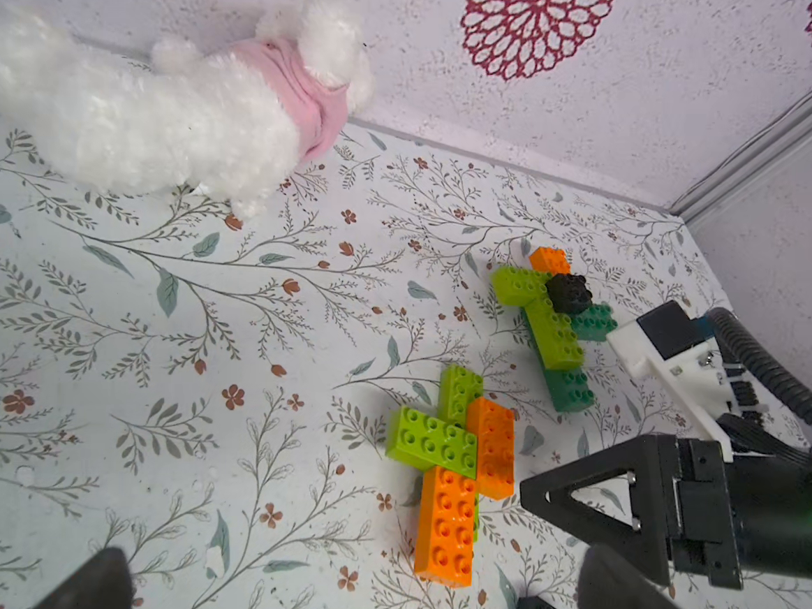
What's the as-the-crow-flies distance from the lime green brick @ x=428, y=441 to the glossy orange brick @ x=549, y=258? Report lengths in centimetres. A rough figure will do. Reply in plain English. Straight-line distance, the lime green brick @ x=428, y=441 to the glossy orange brick @ x=549, y=258: 27 centimetres.
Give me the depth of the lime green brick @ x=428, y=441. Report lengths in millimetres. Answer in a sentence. From the lens, the lime green brick @ x=428, y=441 is about 335 millimetres away.
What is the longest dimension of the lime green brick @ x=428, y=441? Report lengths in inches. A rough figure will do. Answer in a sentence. Tip to tip, the lime green brick @ x=428, y=441 measures about 3 inches.
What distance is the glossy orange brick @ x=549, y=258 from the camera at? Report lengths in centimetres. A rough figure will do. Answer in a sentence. The glossy orange brick @ x=549, y=258 sits 50 centimetres from the camera.
